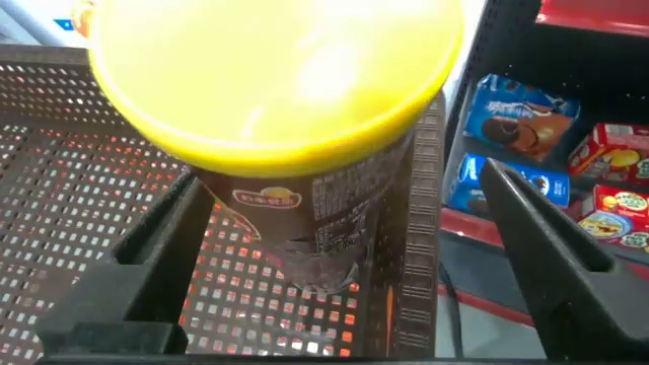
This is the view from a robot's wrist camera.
The spot at <578, 138> farther than the spot at <290, 346> by, in mm? Answer in JSON.

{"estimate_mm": 313}

How far from the spot at <235, 326> is the spot at <232, 263>, in mm? Answer in JSON.

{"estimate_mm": 45}

Which one is less deep in the scene, the spot at <72, 248> or the spot at <235, 326>? Answer in JSON.

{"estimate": "spot at <235, 326>"}

Along the viewing direction, how far away is the spot at <389, 297>, in mm? Answer in JSON.

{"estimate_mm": 183}

Check: the spot at <232, 263> nearer than 300 mm to camera? Answer in JSON.

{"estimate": true}

What's the z-distance of the spot at <531, 265> from the camera, in mm? Answer in JSON.

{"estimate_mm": 95}

